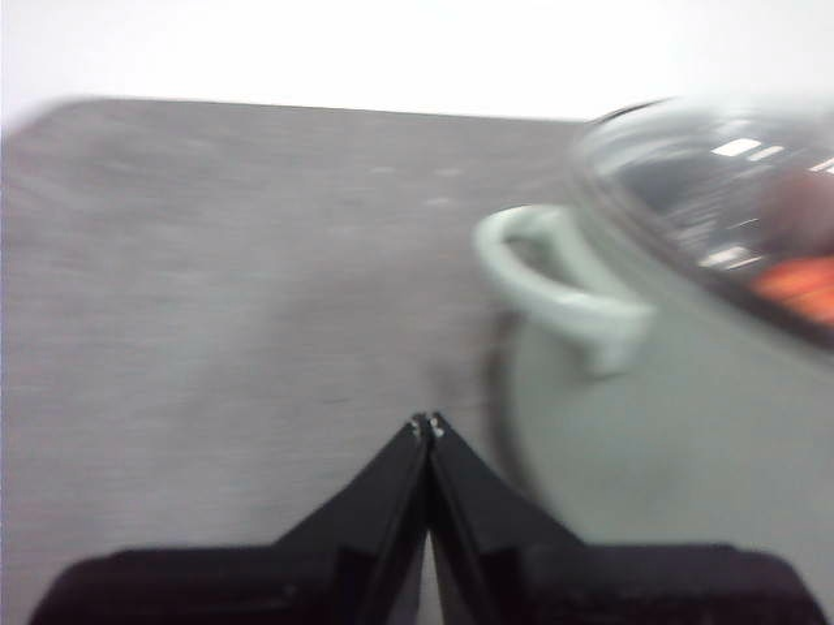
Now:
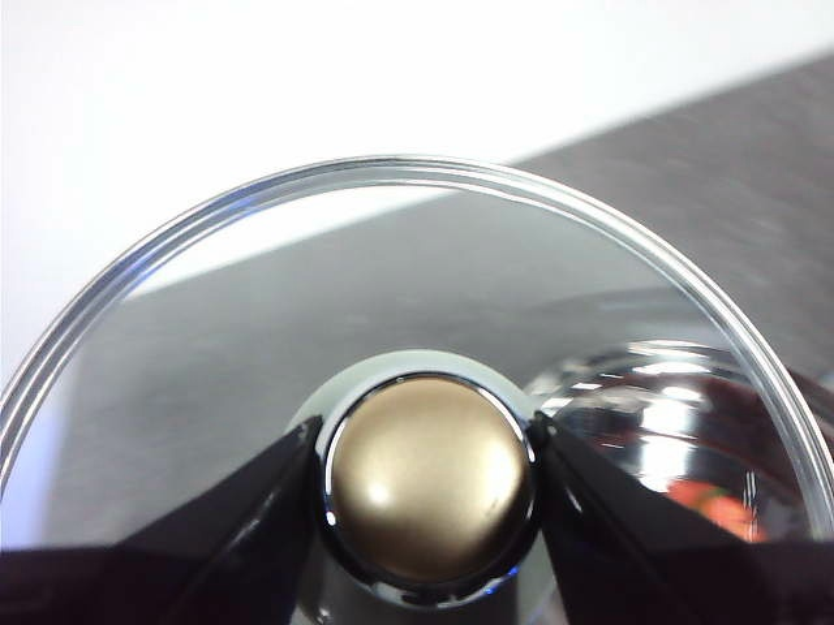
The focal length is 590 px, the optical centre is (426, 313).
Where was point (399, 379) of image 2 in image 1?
moved
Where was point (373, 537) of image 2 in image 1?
moved
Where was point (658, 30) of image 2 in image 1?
[767, 27]
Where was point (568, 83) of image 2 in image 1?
[666, 45]
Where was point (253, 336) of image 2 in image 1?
[246, 149]
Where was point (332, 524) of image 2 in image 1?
moved
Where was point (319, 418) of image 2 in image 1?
on the gripper
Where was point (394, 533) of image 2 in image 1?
moved
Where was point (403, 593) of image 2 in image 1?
moved
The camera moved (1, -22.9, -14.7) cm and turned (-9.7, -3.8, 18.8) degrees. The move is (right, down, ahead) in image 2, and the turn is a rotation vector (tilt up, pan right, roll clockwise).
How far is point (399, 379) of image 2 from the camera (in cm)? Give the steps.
Match in image 1: it moved, so can't triangulate
Depth ≈ 11.9 cm
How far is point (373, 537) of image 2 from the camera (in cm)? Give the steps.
Match in image 1: it moved, so can't triangulate
Depth ≈ 10.4 cm
